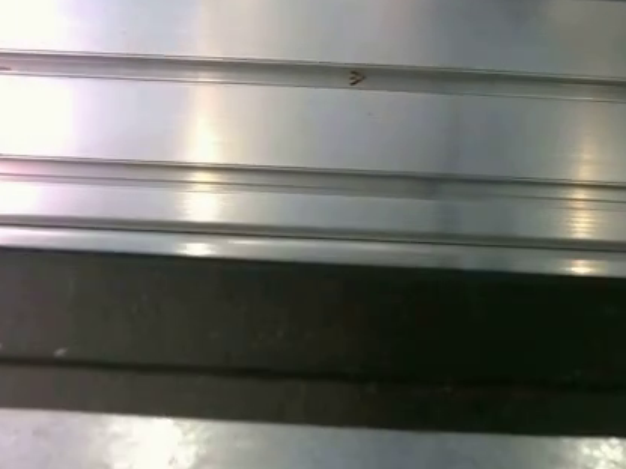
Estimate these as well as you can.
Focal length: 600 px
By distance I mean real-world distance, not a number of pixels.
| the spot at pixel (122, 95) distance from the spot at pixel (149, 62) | 16 mm |
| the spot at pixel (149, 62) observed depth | 230 mm |
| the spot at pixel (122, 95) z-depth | 230 mm |
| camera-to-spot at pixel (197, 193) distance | 228 mm |
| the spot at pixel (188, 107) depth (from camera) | 229 mm |
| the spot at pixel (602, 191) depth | 216 mm |
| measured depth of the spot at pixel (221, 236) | 227 mm |
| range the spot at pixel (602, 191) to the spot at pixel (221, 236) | 144 mm |
